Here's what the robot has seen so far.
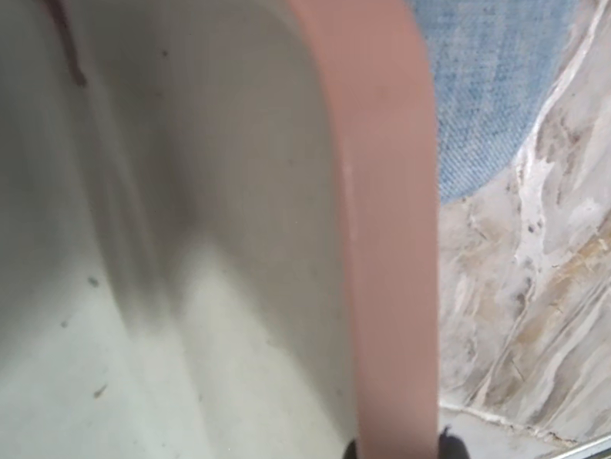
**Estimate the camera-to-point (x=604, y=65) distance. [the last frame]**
121 mm

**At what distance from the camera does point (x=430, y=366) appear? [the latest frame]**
70 mm

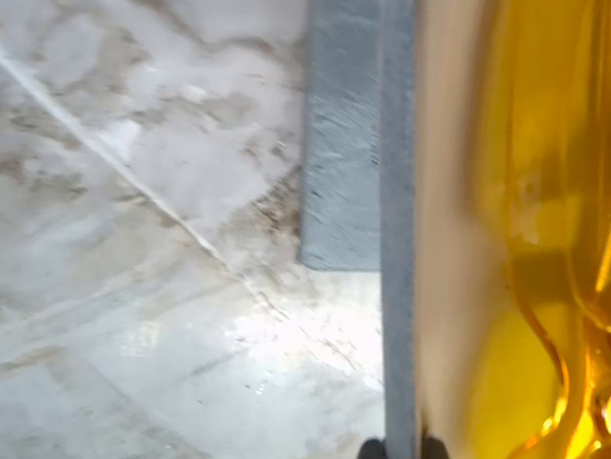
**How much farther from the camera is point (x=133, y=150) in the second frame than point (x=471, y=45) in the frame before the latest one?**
183 mm

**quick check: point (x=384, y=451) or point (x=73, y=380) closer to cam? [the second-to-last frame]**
Point (x=384, y=451)

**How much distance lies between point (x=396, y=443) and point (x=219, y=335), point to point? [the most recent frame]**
216 mm

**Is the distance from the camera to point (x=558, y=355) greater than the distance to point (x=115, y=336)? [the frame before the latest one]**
Yes

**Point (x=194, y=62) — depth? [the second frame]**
251 mm

